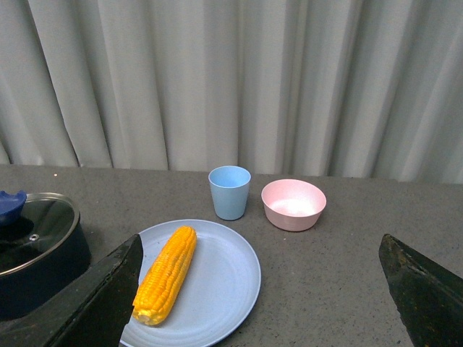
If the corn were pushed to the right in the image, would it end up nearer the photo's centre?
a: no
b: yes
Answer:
b
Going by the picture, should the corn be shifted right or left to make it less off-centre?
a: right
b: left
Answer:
a
